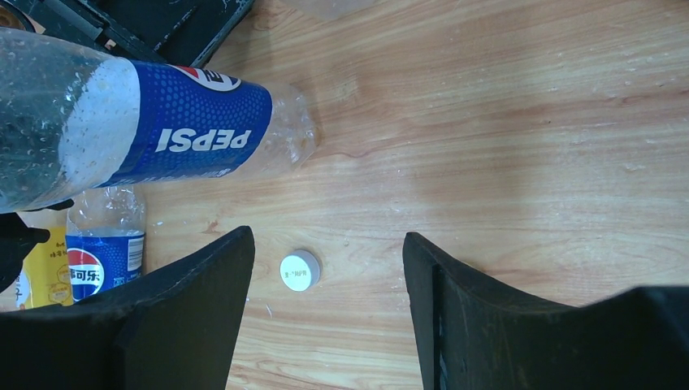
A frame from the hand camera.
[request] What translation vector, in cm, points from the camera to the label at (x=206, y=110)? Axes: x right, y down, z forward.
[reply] (-6.0, -3.7, 15.5)
